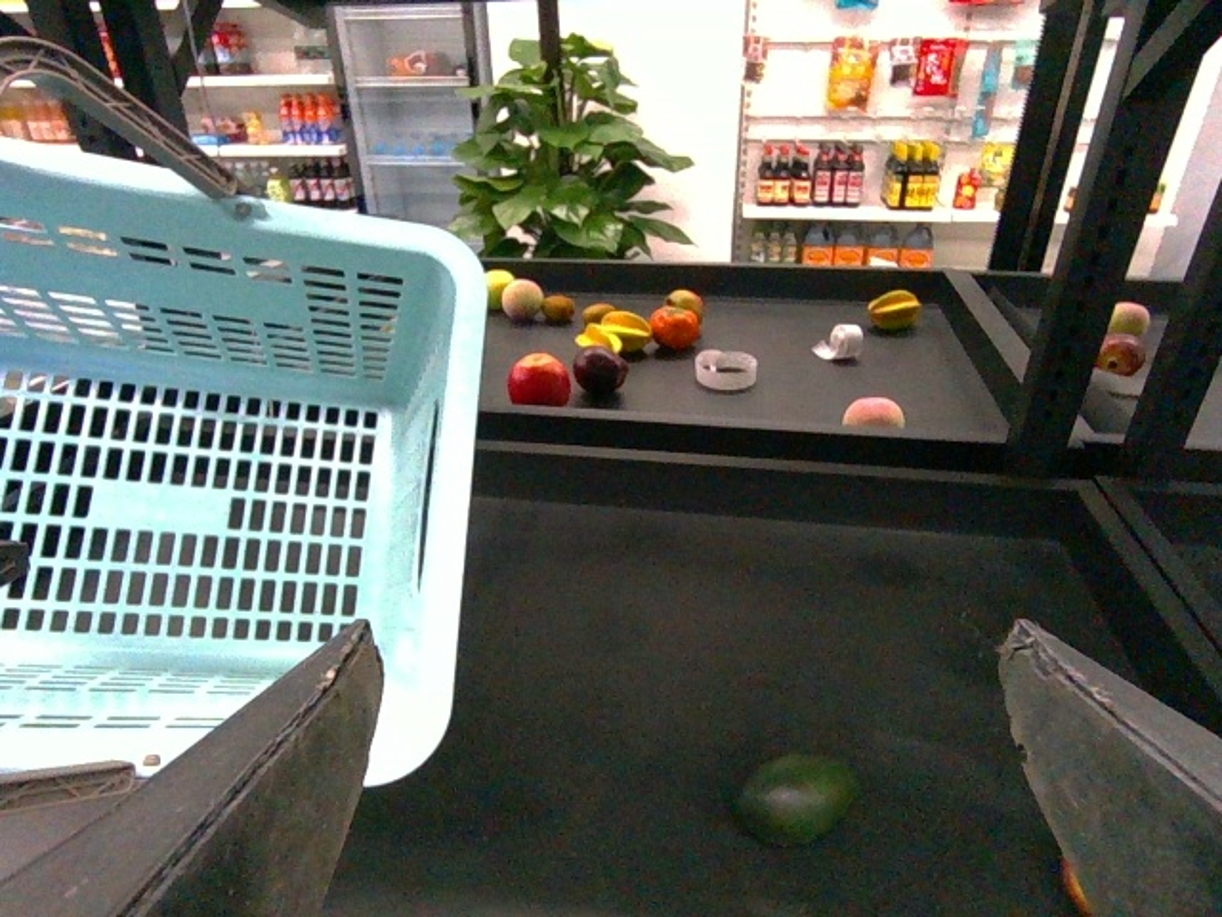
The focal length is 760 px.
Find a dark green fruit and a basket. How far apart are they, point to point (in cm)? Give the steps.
Dark green fruit: pixel (799, 797), depth ≈ 53.3 cm
Basket: pixel (210, 478), depth ≈ 52.8 cm
Offset in the image plane ≈ 46.9 cm
Depth offset = 53.3 - 52.8 = 0.5 cm
Distance = √(offset in the image plane² + depth offset²) = √(46.9² + 0.5²) = 46.9 cm
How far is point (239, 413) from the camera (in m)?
0.542
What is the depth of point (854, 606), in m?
0.758
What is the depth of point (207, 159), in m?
0.355
